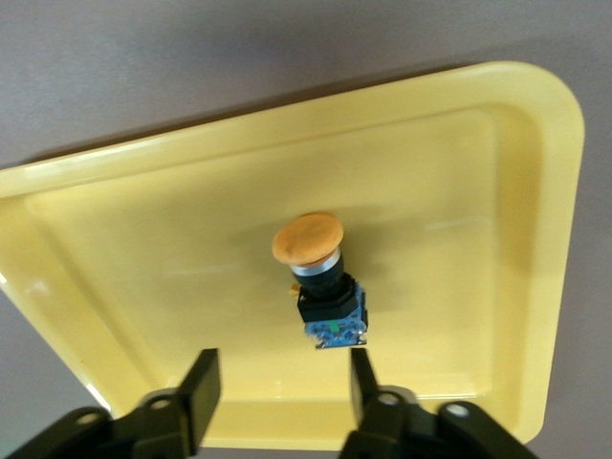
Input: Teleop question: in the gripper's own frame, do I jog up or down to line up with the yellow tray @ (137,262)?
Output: up
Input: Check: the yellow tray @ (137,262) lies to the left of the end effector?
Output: Yep
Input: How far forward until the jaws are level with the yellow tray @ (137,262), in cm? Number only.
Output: 9.4
